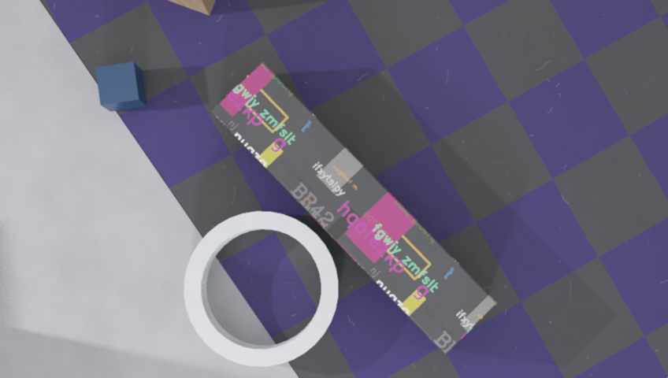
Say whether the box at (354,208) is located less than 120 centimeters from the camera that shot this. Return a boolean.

True

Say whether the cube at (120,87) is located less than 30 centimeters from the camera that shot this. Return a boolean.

False

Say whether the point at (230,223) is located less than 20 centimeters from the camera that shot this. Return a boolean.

False

